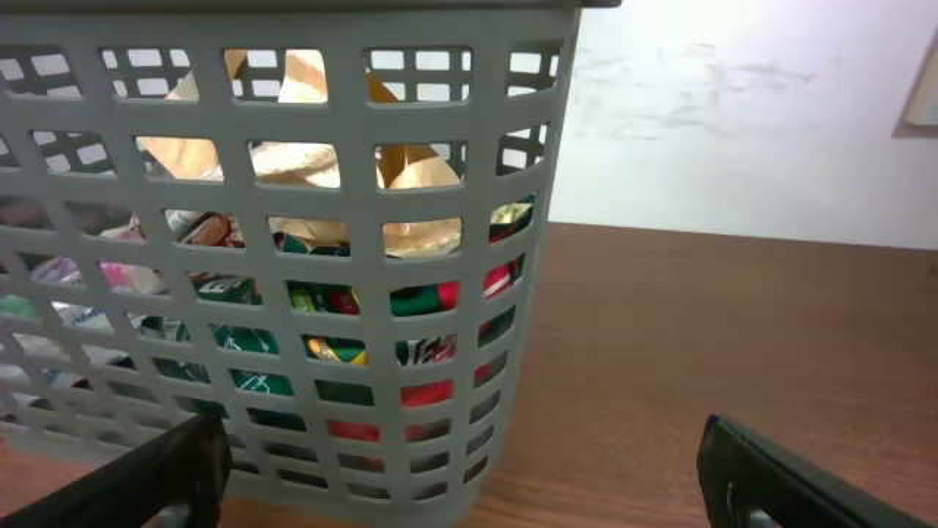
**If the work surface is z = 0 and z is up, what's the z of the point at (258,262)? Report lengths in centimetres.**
17.8

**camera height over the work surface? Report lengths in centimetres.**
24.8

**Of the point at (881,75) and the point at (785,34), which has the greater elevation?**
point at (785,34)

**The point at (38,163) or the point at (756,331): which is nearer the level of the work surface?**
point at (756,331)

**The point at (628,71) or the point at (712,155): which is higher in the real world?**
point at (628,71)

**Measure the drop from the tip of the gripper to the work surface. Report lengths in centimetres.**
17.2

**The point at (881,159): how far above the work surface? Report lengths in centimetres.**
10.1

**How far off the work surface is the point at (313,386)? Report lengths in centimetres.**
12.3

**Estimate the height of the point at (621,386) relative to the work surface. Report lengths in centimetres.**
0.0

